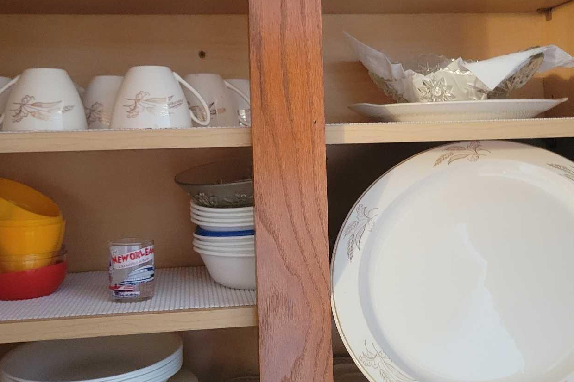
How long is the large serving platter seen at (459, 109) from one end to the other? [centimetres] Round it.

26 centimeters

